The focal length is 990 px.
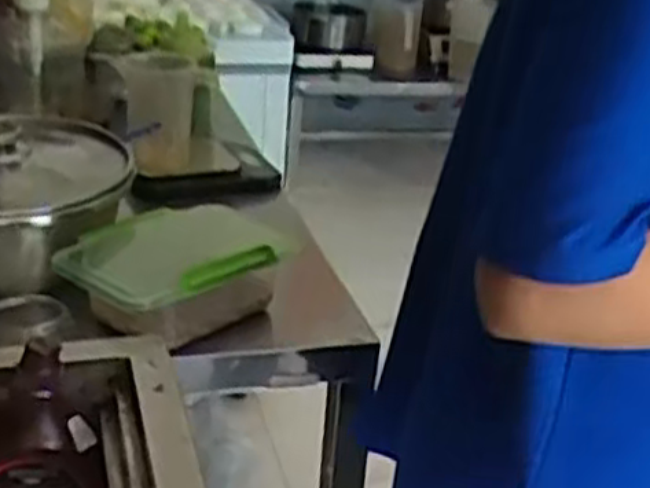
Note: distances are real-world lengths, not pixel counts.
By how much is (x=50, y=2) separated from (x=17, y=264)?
0.428m

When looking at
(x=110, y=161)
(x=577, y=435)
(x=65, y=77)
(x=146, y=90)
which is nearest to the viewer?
(x=577, y=435)

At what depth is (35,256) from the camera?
3.167 feet

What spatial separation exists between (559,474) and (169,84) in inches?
25.88

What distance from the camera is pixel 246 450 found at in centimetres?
159.7

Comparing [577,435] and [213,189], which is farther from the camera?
[213,189]

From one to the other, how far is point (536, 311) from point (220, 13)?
61.63 inches

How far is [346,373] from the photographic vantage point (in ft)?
3.071

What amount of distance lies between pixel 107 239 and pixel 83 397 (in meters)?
0.217

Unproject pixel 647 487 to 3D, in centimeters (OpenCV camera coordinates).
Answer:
(24.3, 18.3, 75.1)

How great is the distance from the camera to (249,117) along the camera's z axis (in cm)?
188.5

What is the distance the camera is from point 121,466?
0.726 m

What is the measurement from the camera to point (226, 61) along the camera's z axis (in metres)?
1.998

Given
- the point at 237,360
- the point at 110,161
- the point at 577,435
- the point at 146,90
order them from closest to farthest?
the point at 577,435 < the point at 237,360 < the point at 110,161 < the point at 146,90

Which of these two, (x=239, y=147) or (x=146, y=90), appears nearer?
(x=146, y=90)

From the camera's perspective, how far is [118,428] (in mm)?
750

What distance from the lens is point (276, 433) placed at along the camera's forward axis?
1582 mm

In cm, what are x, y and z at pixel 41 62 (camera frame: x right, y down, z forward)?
(-37.8, -24.2, 130.5)

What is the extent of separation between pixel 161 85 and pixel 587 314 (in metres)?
0.723

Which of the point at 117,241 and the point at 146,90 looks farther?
the point at 146,90

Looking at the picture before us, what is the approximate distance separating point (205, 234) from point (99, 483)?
313 mm

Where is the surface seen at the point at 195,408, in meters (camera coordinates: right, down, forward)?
(-0.208, 0.266, 1.581)

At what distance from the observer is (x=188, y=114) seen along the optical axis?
1.235m
